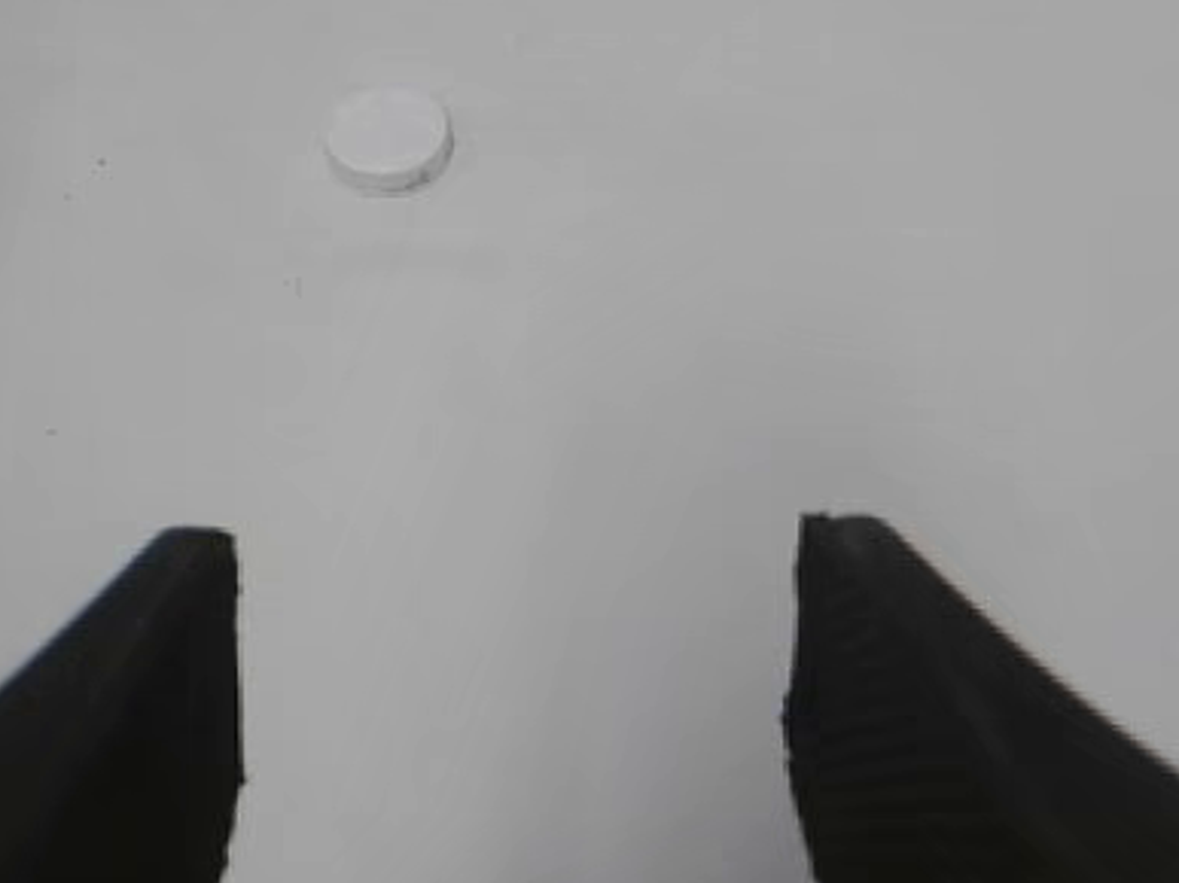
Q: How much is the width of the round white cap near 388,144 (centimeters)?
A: 4.0
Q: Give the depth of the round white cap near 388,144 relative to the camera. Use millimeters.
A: 476
